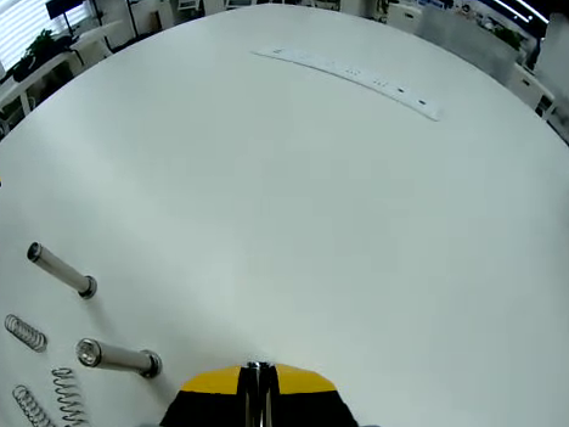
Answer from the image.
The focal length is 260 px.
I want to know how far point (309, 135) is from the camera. Around 9.0 inches
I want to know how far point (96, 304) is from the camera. Around 5.2 inches
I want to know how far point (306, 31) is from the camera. Around 18.7 inches
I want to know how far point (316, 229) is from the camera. Around 6.7 inches
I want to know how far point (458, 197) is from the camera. Around 7.7 inches
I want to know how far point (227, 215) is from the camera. Around 6.9 inches
